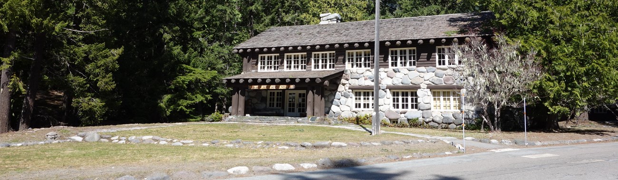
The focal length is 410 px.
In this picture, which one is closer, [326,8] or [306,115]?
[306,115]

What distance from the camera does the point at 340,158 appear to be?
9.34 metres

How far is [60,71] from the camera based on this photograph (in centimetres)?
1938

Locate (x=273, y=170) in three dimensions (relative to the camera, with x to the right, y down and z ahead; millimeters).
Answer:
(-709, 1597, 8102)

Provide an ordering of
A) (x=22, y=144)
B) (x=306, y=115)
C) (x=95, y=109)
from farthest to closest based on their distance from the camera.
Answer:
(x=306, y=115) > (x=95, y=109) > (x=22, y=144)

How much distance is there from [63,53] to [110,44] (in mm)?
2805

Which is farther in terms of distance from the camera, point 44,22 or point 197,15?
point 197,15

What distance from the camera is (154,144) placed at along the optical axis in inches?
521

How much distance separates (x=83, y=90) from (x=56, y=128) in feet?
8.05

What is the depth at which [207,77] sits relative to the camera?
27.2 meters

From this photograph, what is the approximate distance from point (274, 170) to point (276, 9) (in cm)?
3030

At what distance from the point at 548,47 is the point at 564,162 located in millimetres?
8925

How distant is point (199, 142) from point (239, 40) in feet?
69.9

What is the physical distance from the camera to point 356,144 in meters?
12.2

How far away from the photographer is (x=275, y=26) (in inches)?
1286

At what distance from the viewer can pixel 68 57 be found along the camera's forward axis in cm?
1847

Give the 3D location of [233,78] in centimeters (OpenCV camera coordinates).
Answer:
(-427, -65, 2327)

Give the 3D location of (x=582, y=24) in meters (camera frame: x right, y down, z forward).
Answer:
(11.05, -2.65, 16.56)

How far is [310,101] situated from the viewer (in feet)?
73.5

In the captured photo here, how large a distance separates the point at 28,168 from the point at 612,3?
2083cm

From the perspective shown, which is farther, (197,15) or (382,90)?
(197,15)

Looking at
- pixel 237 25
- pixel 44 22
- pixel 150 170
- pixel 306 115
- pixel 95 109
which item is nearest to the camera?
pixel 150 170

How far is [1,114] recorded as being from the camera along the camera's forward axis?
51.4 ft
